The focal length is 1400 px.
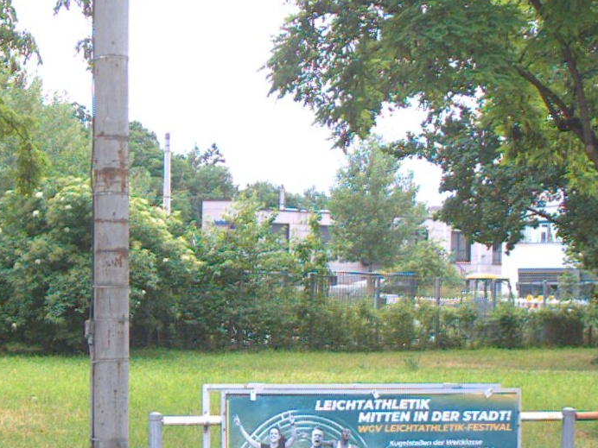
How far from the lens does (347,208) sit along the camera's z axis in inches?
3009

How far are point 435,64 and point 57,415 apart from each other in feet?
19.1

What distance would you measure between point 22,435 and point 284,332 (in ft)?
68.3

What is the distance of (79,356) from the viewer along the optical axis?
2861 centimetres

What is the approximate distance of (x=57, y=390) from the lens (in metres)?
19.0

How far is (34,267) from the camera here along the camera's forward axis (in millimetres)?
28593

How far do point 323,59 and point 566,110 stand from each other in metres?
2.83

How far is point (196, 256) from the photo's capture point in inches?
1317

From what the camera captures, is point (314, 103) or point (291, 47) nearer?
point (291, 47)

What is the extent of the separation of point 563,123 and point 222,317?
16503mm

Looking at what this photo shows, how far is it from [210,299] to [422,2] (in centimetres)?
1888

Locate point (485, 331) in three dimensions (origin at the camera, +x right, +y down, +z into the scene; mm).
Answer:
(5192, 2882, 40129)

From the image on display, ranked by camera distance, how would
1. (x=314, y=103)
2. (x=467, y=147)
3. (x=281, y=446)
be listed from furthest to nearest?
(x=467, y=147)
(x=314, y=103)
(x=281, y=446)

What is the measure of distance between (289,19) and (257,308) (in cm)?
1742

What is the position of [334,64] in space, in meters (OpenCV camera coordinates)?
(0.41, -1.80, 16.91)

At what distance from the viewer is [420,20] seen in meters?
14.0

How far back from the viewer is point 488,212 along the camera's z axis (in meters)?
28.6

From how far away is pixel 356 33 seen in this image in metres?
16.0

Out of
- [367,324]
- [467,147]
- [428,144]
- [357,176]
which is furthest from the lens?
[357,176]

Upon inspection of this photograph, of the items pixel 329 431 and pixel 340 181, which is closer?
pixel 329 431

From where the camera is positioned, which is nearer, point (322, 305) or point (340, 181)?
point (322, 305)

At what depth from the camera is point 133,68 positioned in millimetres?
10587

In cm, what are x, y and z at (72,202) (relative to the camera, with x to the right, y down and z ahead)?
(-467, -44, 2865)
